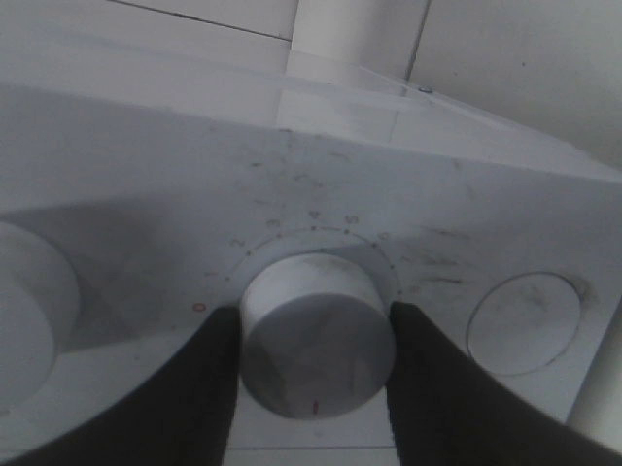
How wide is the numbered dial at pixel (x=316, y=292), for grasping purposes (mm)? 33 mm
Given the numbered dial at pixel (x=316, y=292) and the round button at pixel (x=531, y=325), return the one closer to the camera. the numbered dial
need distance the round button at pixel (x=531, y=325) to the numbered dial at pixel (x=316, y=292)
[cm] 7.4 cm
